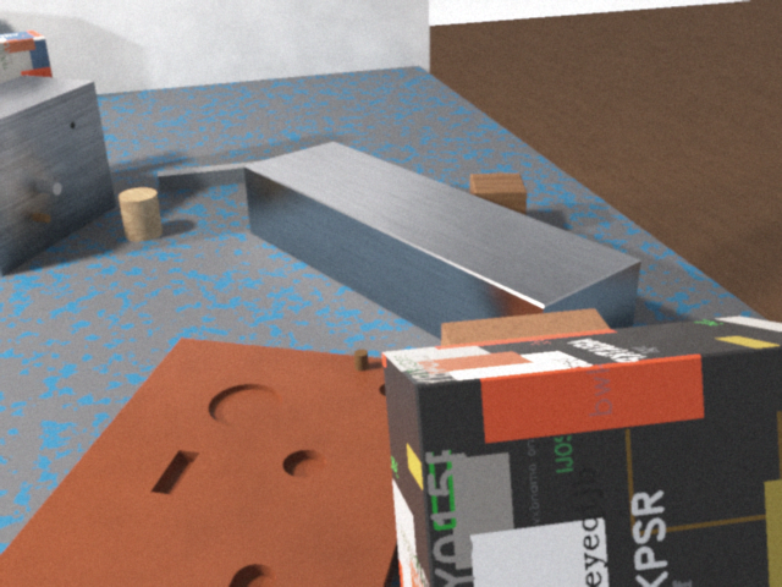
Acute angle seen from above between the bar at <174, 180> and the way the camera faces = 76 degrees
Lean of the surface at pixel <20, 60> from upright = 0 degrees
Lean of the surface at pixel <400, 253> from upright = 0 degrees
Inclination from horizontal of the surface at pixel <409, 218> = 0 degrees
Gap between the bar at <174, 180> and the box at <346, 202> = 7 centimeters
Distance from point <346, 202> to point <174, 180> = 20 centimeters
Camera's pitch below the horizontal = 28 degrees
